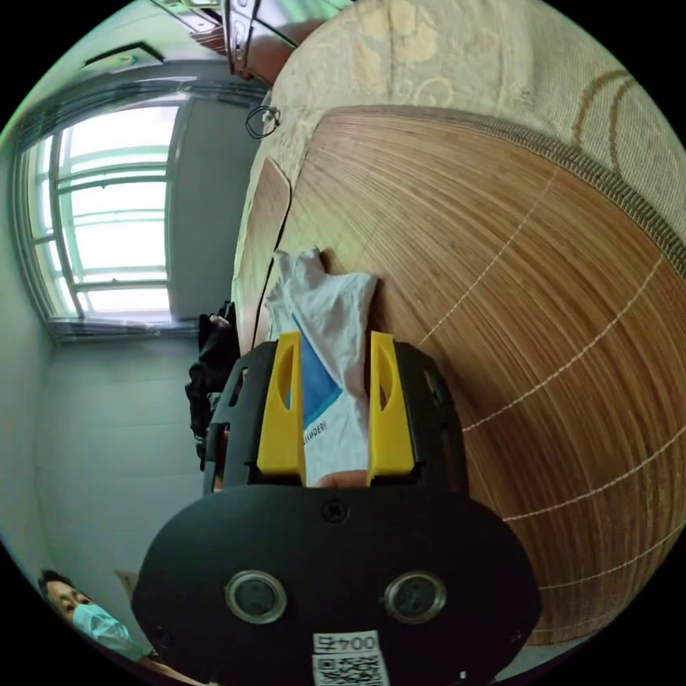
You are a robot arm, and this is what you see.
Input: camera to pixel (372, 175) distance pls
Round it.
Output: 20 cm.
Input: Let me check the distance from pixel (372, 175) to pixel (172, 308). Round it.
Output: 280 cm.
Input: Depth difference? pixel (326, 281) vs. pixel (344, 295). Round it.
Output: 4 cm.
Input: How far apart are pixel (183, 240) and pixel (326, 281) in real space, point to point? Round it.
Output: 215 cm.
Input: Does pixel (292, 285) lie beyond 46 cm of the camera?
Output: No.
